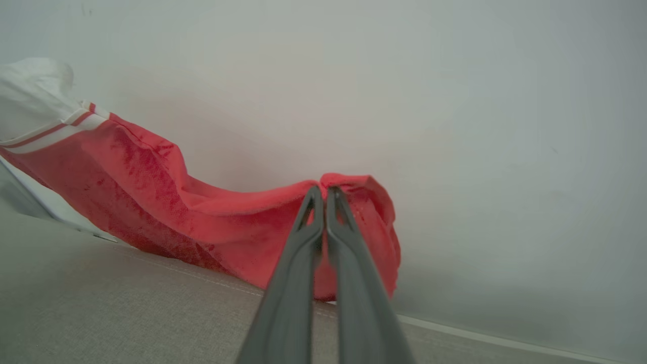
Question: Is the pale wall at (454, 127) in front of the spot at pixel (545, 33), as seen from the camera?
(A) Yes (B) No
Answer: B

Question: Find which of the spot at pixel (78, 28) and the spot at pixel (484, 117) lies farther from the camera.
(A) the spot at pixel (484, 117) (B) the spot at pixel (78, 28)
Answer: B

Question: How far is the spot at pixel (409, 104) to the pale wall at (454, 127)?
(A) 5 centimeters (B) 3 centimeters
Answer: A

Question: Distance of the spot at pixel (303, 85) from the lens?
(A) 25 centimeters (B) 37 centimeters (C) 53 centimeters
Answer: A

